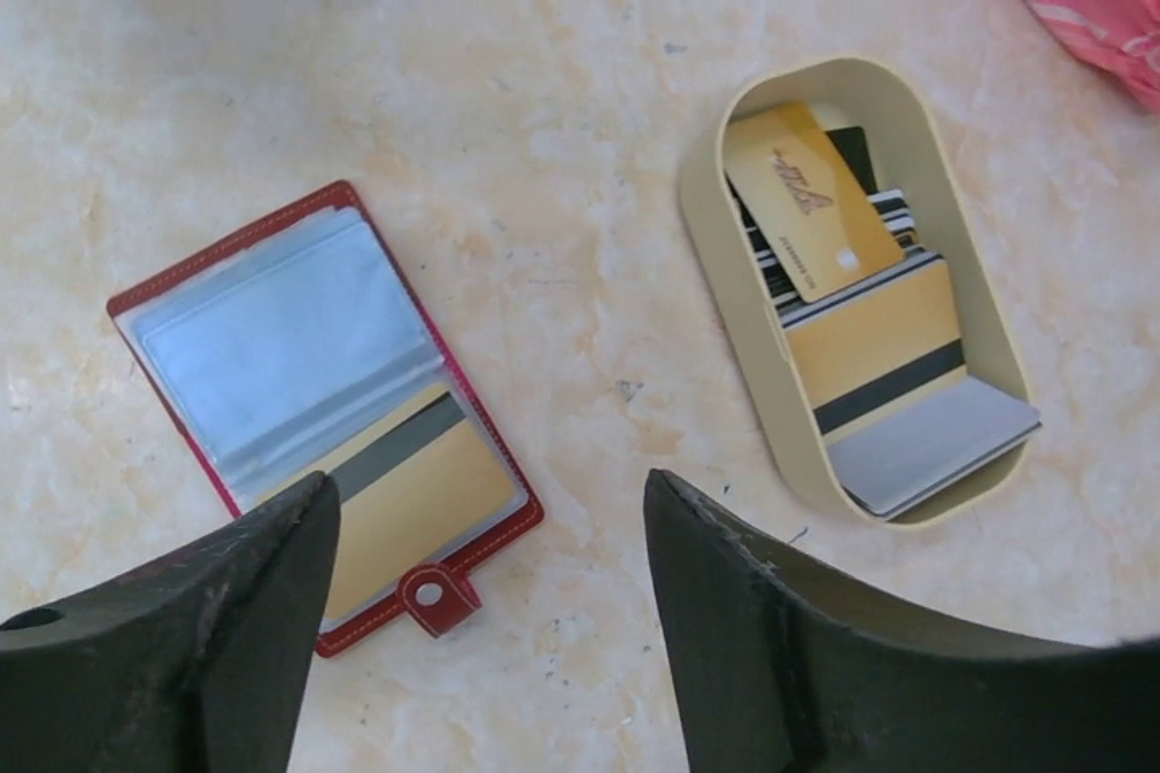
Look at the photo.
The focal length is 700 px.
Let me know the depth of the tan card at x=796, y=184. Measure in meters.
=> Maybe 0.295 meters.
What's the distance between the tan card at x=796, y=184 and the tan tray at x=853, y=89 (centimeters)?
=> Roughly 4.8 centimeters.
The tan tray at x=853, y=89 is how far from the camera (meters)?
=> About 0.295 meters from the camera.
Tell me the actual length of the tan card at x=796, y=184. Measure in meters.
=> It's 0.084 meters long.
